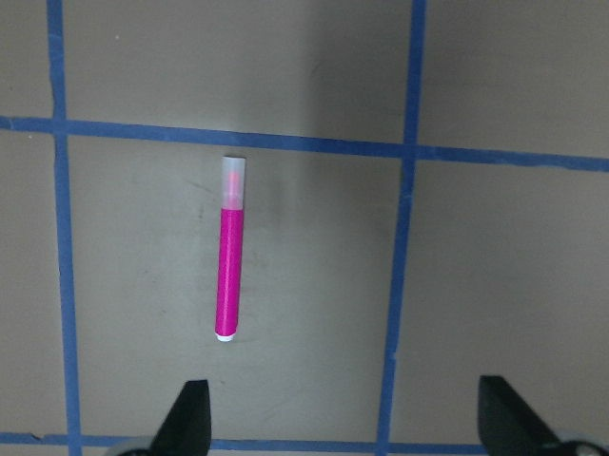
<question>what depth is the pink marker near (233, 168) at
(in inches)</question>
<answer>12 inches</answer>
